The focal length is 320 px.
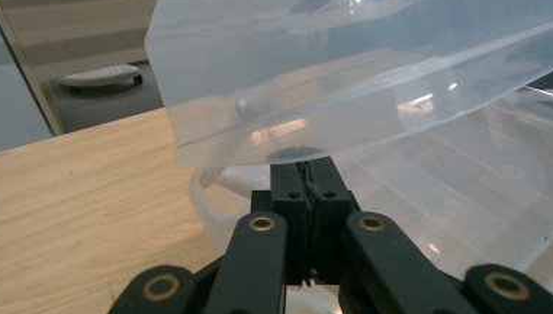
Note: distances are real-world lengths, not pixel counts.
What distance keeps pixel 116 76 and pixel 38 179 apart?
157.3 cm

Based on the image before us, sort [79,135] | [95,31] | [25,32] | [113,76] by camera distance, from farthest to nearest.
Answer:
1. [113,76]
2. [95,31]
3. [25,32]
4. [79,135]

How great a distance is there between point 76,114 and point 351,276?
1.82 metres

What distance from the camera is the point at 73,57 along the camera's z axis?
117.9 centimetres

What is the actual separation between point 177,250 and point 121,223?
7.0 centimetres

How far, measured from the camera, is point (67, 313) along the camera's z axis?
238mm

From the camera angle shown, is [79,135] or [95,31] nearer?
[79,135]

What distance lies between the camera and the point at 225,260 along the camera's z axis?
61 millimetres

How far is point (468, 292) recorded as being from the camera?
5.8 cm

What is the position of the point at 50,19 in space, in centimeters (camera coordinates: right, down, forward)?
(-80.8, -48.9, 107.9)

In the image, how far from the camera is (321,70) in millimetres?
117

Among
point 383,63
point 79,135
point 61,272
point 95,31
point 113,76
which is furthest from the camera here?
point 113,76

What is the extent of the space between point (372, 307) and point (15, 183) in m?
0.42

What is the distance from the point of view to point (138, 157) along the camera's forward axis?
1.272 feet

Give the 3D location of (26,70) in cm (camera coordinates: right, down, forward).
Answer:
(-91.1, -31.5, 110.2)

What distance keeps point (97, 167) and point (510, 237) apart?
43.8 centimetres

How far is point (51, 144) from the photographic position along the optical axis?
1.314 feet

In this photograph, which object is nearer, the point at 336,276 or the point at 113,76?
the point at 336,276

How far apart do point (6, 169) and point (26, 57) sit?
101.2 centimetres

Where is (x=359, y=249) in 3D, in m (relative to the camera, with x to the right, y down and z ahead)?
(0.017, 0.019, 0.066)

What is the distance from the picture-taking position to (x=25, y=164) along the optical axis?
0.37 m

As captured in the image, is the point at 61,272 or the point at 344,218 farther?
the point at 61,272

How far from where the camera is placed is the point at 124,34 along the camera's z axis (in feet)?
4.06
